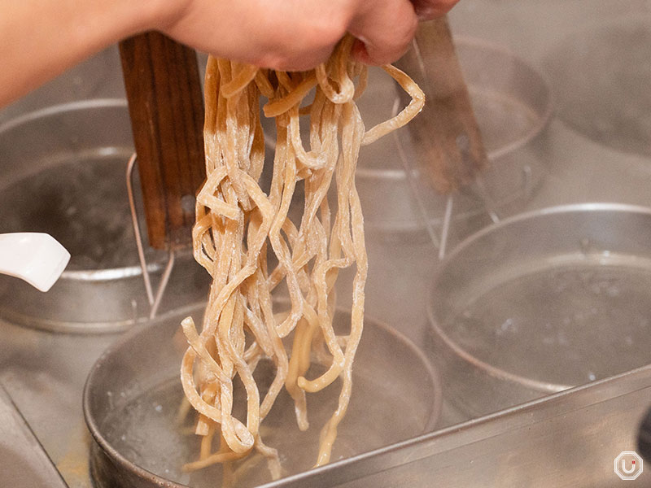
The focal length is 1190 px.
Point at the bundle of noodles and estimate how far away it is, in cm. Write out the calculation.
Location: (294, 248)
Edge pixels: (242, 456), (347, 37)
Size in the image = √((347 - 242)² + (456 - 37)²) = 432 px
Real size ≈ 18.2 cm
Distance from the camera = focal length × real size / size in the image = 1190 × 18.2 / 432 = 50.1 cm
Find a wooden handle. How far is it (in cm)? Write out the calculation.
Location: (165, 132)
Edge pixels: (157, 33), (175, 245)
Size in the image = √((175 - 157)² + (245 - 33)²) = 213 px
Real size ≈ 10.6 cm
Distance from the camera = focal length × real size / size in the image = 1190 × 10.6 / 213 = 59.2 cm
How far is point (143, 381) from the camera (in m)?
0.580
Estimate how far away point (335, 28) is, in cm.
42.9
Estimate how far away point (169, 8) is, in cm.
41.1
